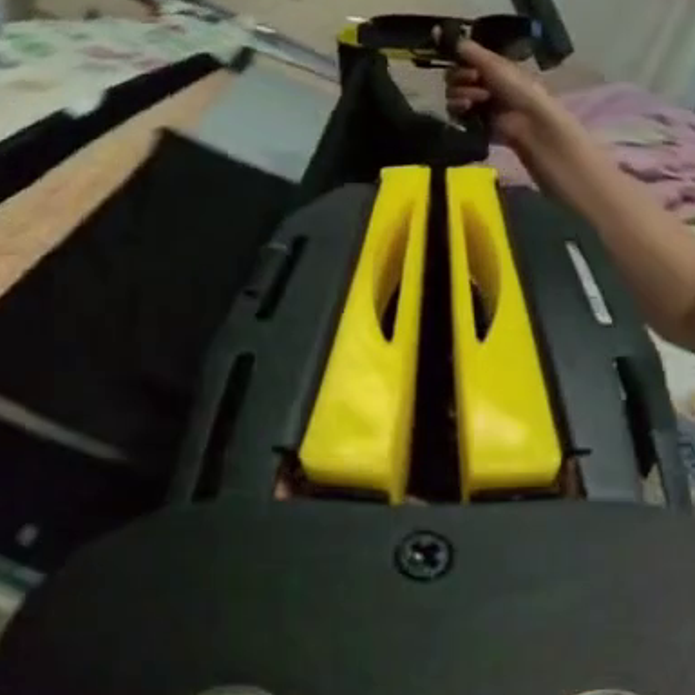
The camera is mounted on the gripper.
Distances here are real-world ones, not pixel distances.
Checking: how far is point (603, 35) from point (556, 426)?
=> Roughly 322.2 cm
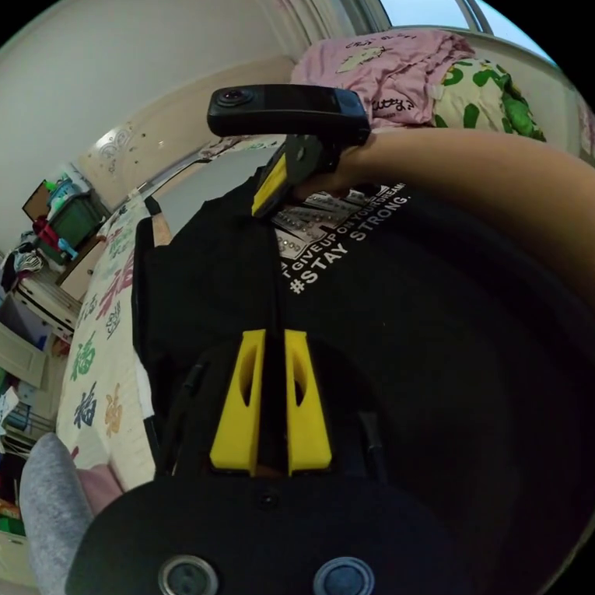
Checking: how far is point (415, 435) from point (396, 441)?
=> Roughly 1.5 cm
